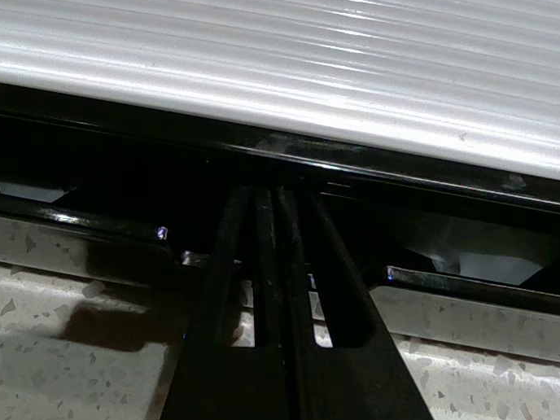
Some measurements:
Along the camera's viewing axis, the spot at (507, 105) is twelve centimetres out.
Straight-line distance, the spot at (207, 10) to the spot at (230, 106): three centimetres.
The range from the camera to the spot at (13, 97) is ten centimetres.
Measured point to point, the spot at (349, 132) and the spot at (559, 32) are six centimetres apart.
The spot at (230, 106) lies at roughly eleven centimetres from the camera.
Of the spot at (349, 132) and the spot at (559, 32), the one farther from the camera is the spot at (559, 32).
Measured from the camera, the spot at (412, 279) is eleven centimetres away.
